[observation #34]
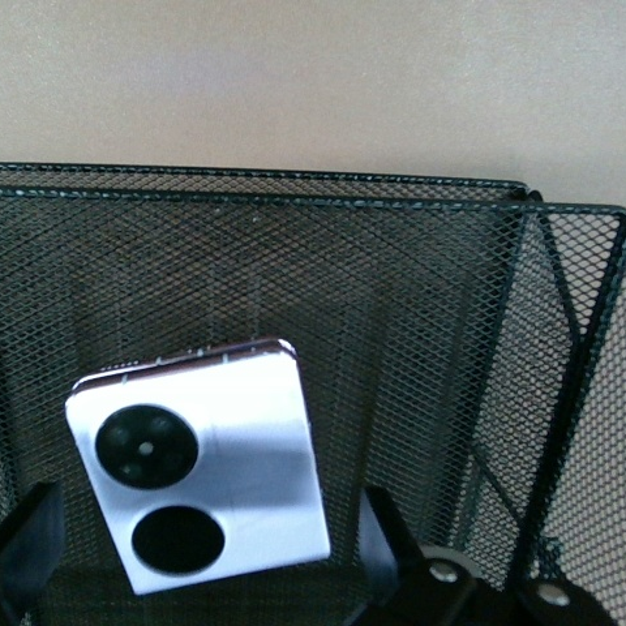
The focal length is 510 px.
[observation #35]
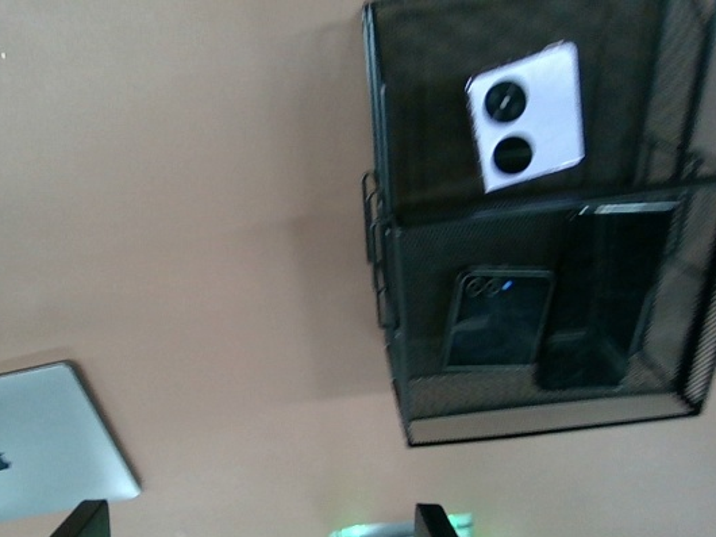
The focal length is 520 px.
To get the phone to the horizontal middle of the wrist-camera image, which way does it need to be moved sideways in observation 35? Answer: left
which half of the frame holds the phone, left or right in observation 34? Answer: left
